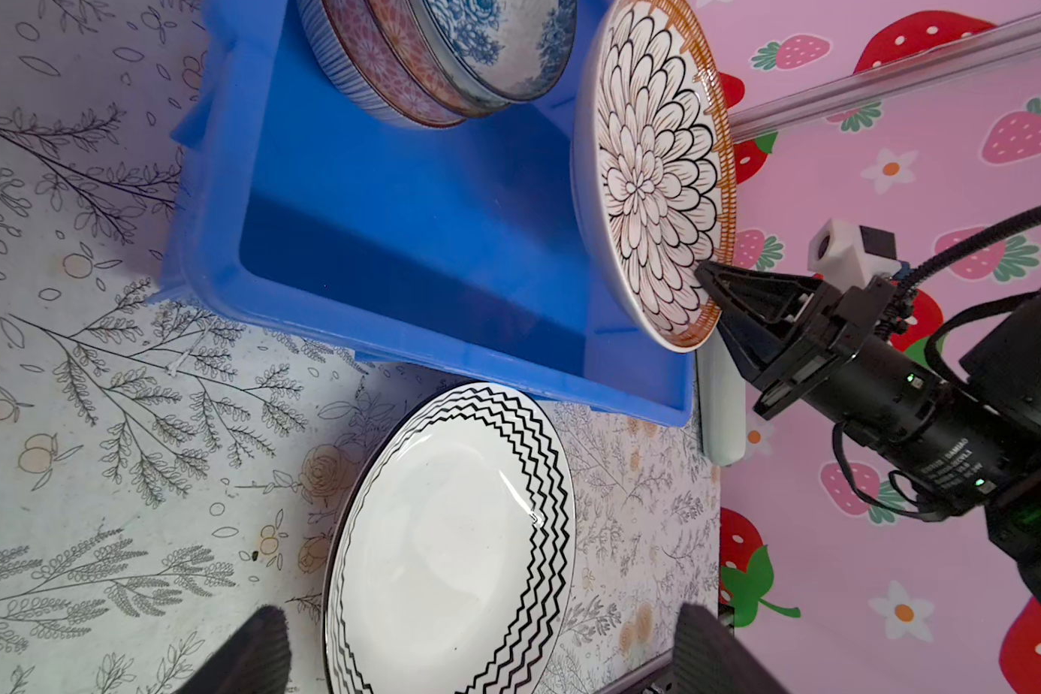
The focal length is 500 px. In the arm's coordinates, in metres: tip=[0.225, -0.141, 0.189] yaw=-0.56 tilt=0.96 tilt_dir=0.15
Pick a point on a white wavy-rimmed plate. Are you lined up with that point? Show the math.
White wavy-rimmed plate: at (448, 571)
Where the gripper would land if lowered straight down: (163, 505)
Error right in the image ≈ 0.165 m
Error up in the image ≈ -0.063 m
Image right, in the arm's axes = (cos(yaw), sin(yaw)) = (cos(-0.56), sin(-0.56)) = (0.847, -0.531)
Image up, in the arm's axes = (-sin(yaw), cos(yaw)) = (0.531, 0.847)
Move = error right × image right + error up × image up = 0.165 × (0.847, -0.531) + (-0.063) × (0.531, 0.847) = (0.106, -0.141) m
Target = tip + move = (0.225, -0.141) + (0.106, -0.141) = (0.331, -0.282) m
Distance to move = √(0.106² + (-0.141)²) = 0.176 m
Lined up (within 0.02 m)? 0.176 ≥ 0.02, so no
